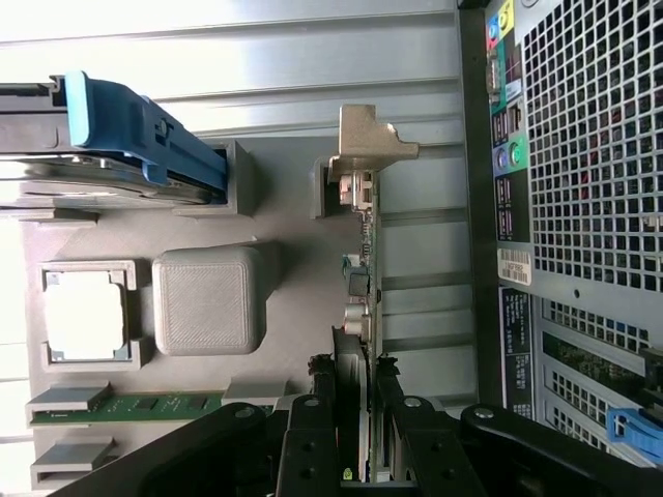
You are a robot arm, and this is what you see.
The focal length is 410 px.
estimated depth of the grey tray at column 289, row 206 = 10 inches.
further back: pixel column 655, row 376 or pixel column 104, row 461 = Pixel column 104, row 461.
camera-to-pixel column 161, row 408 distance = 9 inches.
depth to pixel column 192, row 41 = 10 inches.
